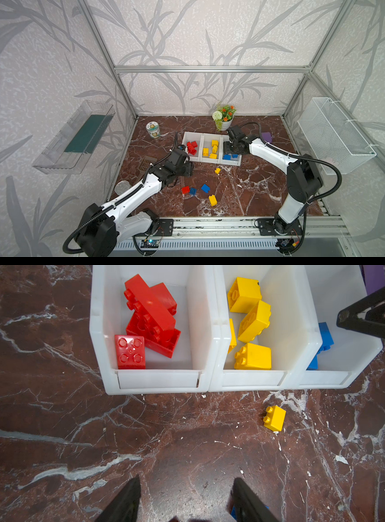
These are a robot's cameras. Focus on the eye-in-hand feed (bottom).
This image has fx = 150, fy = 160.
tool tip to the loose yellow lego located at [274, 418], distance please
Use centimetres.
18.9

